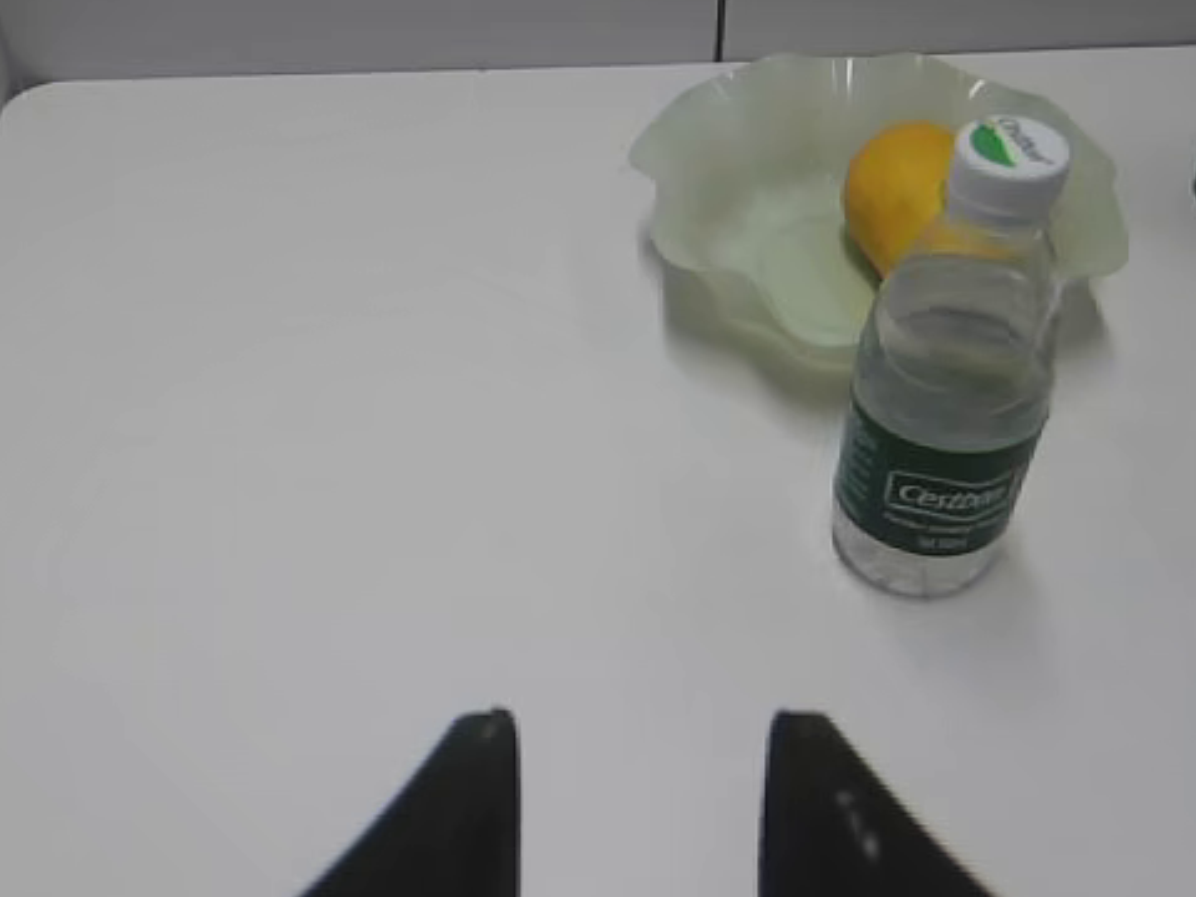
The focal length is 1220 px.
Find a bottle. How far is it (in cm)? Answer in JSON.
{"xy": [955, 342], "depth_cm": 36.2}
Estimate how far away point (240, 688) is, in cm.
41.3
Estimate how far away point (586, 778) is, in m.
0.391
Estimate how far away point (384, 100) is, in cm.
67.0
